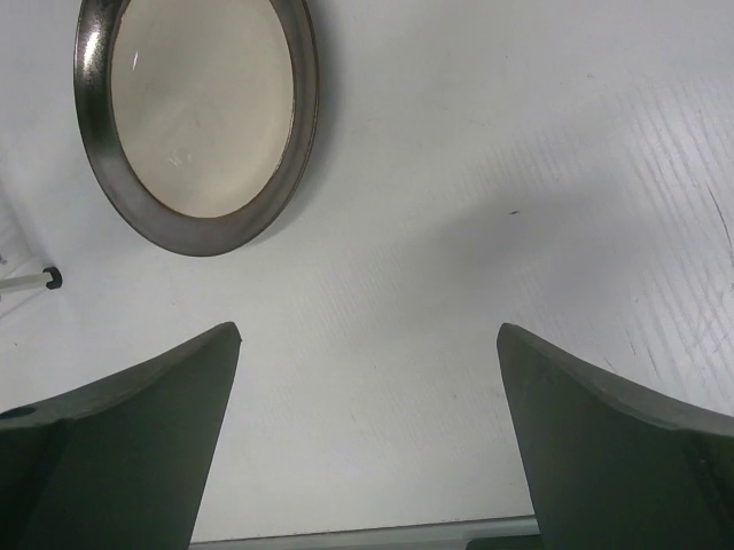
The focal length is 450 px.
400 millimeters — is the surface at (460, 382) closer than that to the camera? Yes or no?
yes
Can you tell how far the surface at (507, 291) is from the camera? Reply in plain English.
The surface at (507, 291) appears at a camera distance of 259 millimeters.
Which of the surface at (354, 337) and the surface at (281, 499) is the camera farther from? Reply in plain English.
Of the surface at (354, 337) and the surface at (281, 499), the one sitting further away is the surface at (281, 499).
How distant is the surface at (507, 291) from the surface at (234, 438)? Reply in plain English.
Going straight from the surface at (234, 438) to the surface at (507, 291) covers 273 millimeters.
